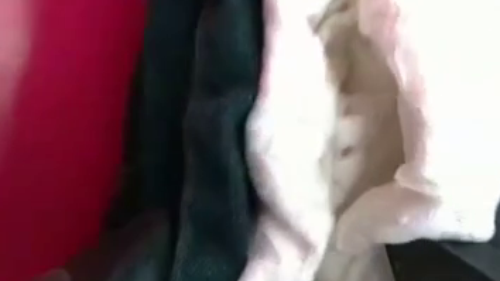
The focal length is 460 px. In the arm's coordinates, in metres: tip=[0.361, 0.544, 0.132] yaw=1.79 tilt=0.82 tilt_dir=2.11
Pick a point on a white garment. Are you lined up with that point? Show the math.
White garment: at (376, 134)
Going straight down, the gripper lands at: (280, 231)
Error right in the picture ≈ 0.010 m
Error up in the picture ≈ 0.023 m
Picture right, in the arm's axes = (cos(yaw), sin(yaw)) = (cos(1.79), sin(1.79)) = (-0.217, 0.976)
Picture up, in the arm's axes = (-sin(yaw), cos(yaw)) = (-0.976, -0.217)
Move = error right × picture right + error up × picture up = 0.010 × (-0.217, 0.976) + 0.023 × (-0.976, -0.217) = (-0.025, 0.005) m
New position = tip + move = (0.361, 0.544) + (-0.025, 0.005) = (0.336, 0.549) m
Length of the move = √((-0.025)² + 0.005²) = 0.025 m
Lined up (within 0.02 m)? 0.025 ≥ 0.02, so no
